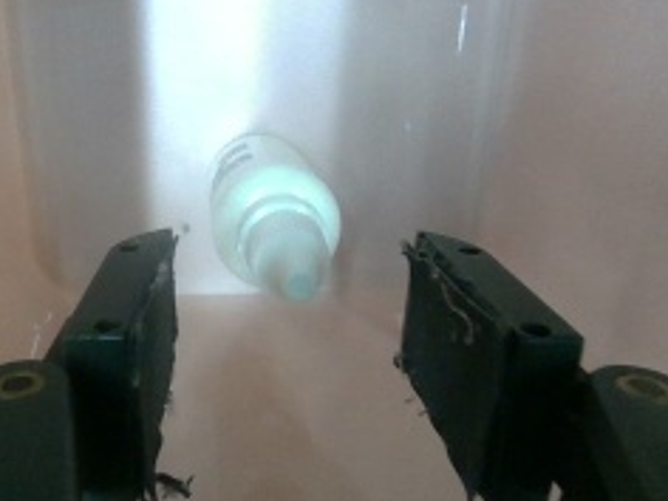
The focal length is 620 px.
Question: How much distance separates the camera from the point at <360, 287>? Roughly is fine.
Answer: 209 mm

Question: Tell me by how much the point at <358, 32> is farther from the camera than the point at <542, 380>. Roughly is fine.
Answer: 102 mm

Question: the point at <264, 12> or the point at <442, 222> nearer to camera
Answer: the point at <264, 12>

